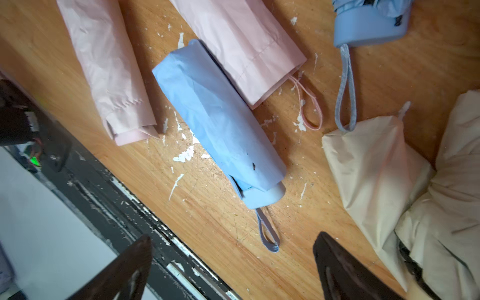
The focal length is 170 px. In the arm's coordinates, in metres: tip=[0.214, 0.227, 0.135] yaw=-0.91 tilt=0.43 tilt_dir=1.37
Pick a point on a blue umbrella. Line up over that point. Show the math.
Blue umbrella: pixel (262, 193)
Where the gripper would land: (257, 191)
Error right in the picture ~ 0.005 m
Error up in the picture ~ -0.002 m
Picture right, in the arm's axes = (cos(yaw), sin(yaw)) = (cos(-0.91), sin(-0.91)) = (0.614, -0.790)
Picture up, in the arm's axes = (-sin(yaw), cos(yaw)) = (0.790, 0.614)
Move = error right * picture right + error up * picture up = 0.005 * (0.614, -0.790) + (-0.002) * (0.790, 0.614) = (0.001, -0.005) m
Goal = tip + move = (0.214, 0.227) + (0.001, -0.005) = (0.215, 0.222) m
Length of the move = sqrt(0.001**2 + (-0.005)**2) = 0.005 m
Lined up before moving (within 0.02 m)? 0.005 < 0.02, so yes
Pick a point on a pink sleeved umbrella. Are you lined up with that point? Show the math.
Pink sleeved umbrella: pixel (241, 44)
Where the gripper would land: (257, 191)
Error right in the picture ~ -0.018 m
Error up in the picture ~ 0.128 m
Picture right, in the arm's axes = (cos(yaw), sin(yaw)) = (cos(-0.91), sin(-0.91)) = (0.614, -0.790)
Picture up, in the arm's axes = (-sin(yaw), cos(yaw)) = (0.790, 0.614)
Move = error right * picture right + error up * picture up = -0.018 * (0.614, -0.790) + 0.128 * (0.790, 0.614) = (0.090, 0.093) m
Goal = tip + move = (0.214, 0.227) + (0.090, 0.093) = (0.304, 0.320) m
Length of the move = sqrt(0.090**2 + 0.093**2) = 0.129 m
Lined up (within 0.02 m)? 0.129 >= 0.02, so no
